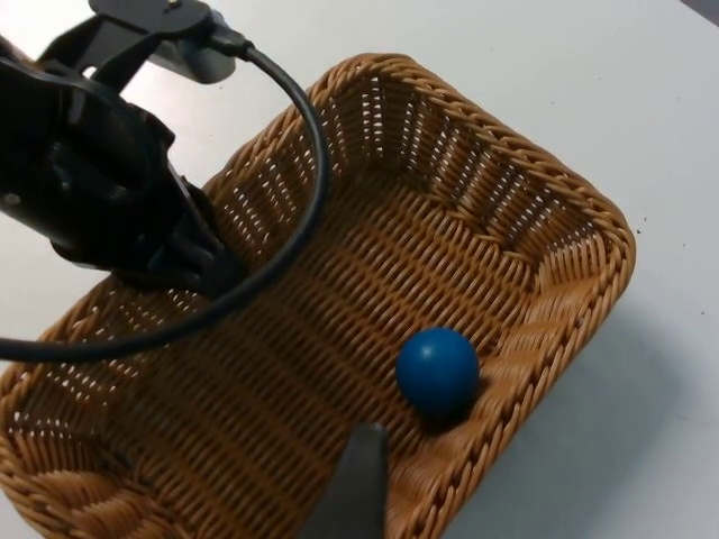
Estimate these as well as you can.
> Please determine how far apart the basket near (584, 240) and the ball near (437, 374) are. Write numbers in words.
Four inches
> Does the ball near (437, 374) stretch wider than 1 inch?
Yes
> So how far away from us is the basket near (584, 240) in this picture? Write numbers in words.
Fourteen inches
